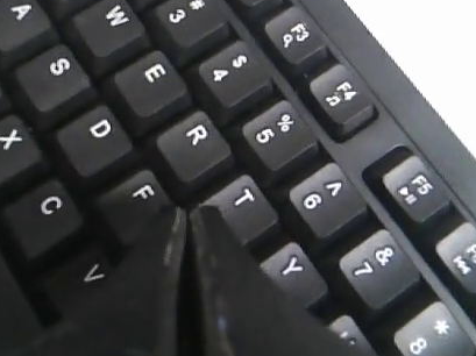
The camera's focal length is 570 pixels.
### With 0.75 inches more along my pointing direction, would I still be short of the keyboard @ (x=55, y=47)? Yes or no?
Yes

### Should the end effector go left or right so it's aligned with the keyboard?
Left

### Would the jaws have to travel up or down in the wrist-cam image to be aimed directly at the keyboard?
Up

